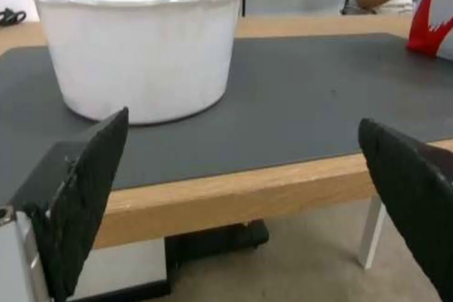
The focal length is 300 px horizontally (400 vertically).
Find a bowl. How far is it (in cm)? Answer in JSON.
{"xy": [136, 50], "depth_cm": 26.6}
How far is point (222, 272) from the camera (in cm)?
118.0
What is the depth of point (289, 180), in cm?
25.5
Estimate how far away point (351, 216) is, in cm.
145.7
